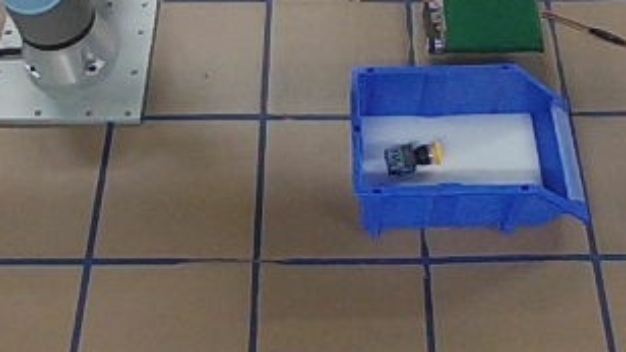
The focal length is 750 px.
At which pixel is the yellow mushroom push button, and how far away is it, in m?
(401, 159), 1.079 m
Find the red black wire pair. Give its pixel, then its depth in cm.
(602, 35), 124.9 cm
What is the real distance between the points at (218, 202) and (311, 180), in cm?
14.3
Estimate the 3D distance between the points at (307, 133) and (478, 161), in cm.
26.4
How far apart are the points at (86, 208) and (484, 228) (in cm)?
58.4
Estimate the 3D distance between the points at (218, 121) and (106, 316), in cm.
33.9
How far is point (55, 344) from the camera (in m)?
1.004
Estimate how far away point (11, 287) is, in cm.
104.6
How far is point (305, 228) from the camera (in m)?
1.088
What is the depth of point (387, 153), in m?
1.091
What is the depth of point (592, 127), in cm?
116.3
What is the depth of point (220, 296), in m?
1.038
